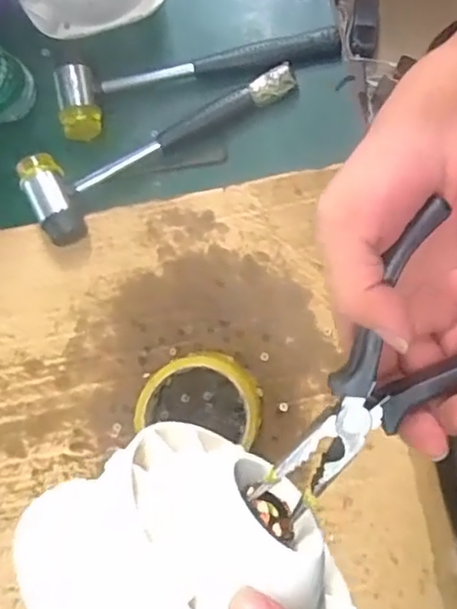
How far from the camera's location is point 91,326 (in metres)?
0.54

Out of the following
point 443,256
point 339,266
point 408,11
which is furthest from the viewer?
point 408,11

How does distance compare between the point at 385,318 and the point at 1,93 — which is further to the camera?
the point at 1,93

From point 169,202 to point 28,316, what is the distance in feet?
0.50

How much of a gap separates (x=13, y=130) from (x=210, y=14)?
0.708ft

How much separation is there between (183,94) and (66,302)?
211 millimetres

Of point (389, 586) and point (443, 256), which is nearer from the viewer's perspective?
point (443, 256)

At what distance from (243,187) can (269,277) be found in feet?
0.27

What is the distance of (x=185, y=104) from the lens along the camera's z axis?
546 mm

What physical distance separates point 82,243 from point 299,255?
189mm

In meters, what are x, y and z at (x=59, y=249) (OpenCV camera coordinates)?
(-0.144, -0.051, 0.543)

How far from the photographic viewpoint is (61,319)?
0.55m

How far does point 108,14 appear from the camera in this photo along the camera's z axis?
53.8cm

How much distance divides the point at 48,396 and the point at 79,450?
0.05 metres

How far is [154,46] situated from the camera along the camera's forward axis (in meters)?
0.56

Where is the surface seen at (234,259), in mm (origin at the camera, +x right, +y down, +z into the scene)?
(6, -40, 522)

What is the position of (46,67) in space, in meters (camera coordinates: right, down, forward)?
(-0.171, -0.223, 0.565)

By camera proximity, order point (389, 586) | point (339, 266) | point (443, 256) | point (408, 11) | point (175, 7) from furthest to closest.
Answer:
point (408, 11), point (175, 7), point (389, 586), point (443, 256), point (339, 266)

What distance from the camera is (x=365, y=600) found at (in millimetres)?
515

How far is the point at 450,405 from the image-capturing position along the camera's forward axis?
259 millimetres

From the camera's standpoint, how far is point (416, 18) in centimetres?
137.3

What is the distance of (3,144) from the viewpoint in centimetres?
57.4

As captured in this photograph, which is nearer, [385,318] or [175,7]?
[385,318]
